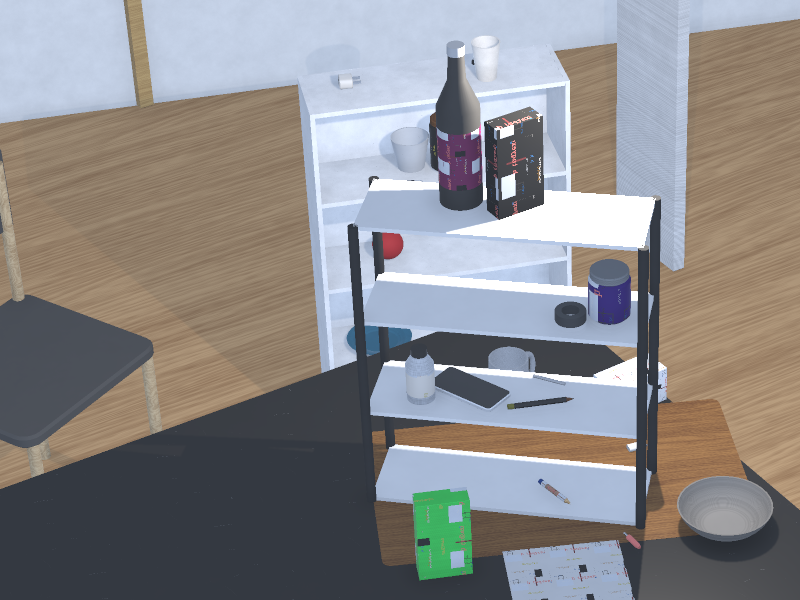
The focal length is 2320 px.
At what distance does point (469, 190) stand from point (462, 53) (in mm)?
252

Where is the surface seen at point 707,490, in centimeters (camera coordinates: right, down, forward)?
(56.2, 34.8, 423.6)

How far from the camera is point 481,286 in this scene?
4160 mm

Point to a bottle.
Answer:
(459, 137)

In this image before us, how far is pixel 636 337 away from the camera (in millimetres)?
4002

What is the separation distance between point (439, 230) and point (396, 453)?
0.62 metres

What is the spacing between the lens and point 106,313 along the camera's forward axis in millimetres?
6135

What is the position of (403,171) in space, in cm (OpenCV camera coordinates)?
(0.8, -29.3, 529.0)

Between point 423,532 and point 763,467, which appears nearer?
point 423,532

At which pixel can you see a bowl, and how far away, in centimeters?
(725,507), 422.8 centimeters

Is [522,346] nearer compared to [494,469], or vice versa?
[494,469]

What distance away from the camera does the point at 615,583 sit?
407.4 centimetres

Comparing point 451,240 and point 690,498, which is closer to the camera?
point 690,498

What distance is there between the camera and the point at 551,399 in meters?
4.18

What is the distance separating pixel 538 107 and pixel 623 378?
1.10 meters

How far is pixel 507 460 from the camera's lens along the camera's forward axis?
4373 mm

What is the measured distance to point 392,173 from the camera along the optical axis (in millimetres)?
5288

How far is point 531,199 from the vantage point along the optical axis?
13.079 feet

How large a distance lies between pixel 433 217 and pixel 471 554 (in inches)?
23.76
